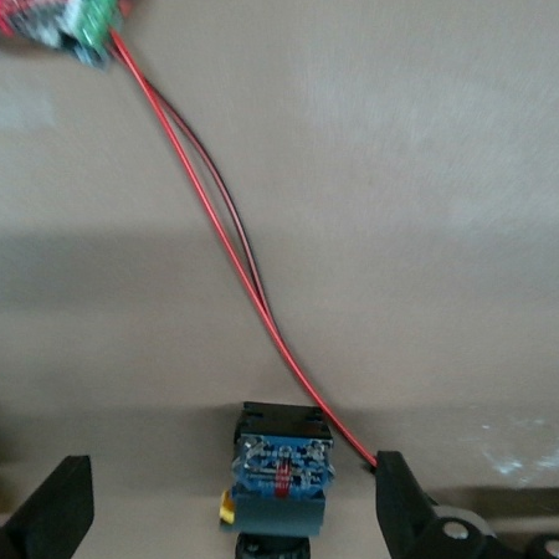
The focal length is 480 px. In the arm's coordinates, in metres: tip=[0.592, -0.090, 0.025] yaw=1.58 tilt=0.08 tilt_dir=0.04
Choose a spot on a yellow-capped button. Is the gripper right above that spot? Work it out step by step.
Yellow-capped button: at (227, 507)
Spot straight below the gripper: (238, 455)
Error right in the picture ~ -0.005 m
Error up in the picture ~ -0.025 m
Picture right, in the arm's axes = (cos(yaw), sin(yaw)) = (cos(1.58), sin(1.58)) = (-0.009, 1.000)
Picture up, in the arm's axes = (-sin(yaw), cos(yaw)) = (-1.000, -0.009)
Move = error right * picture right + error up * picture up = -0.005 * (-0.009, 1.000) + (-0.025) * (-1.000, -0.009) = (0.025, -0.005) m
Goal = tip + move = (0.592, -0.090) + (0.025, -0.005) = (0.617, -0.095) m
Length of the move = sqrt(0.025**2 + (-0.005)**2) = 0.025 m
Lined up (within 0.02 m)? 0.025 >= 0.02, so no
